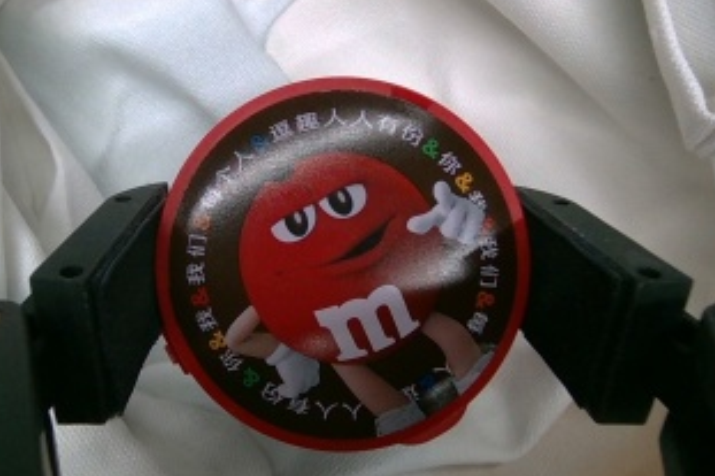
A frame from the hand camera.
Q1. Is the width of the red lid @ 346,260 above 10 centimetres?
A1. No.

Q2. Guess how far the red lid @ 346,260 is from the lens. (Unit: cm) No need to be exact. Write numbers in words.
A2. Eight centimetres.

